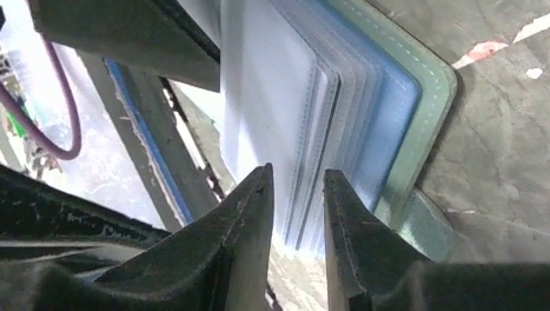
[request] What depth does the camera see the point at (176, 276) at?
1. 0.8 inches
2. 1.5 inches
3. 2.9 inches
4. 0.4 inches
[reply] 3
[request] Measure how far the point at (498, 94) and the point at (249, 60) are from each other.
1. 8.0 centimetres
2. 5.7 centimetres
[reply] 1
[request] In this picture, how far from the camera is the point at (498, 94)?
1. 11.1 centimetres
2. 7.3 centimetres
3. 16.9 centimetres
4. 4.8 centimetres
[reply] 1
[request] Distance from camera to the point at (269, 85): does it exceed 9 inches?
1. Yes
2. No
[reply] 2
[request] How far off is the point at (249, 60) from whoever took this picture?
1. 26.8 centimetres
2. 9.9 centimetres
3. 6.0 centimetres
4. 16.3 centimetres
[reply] 4
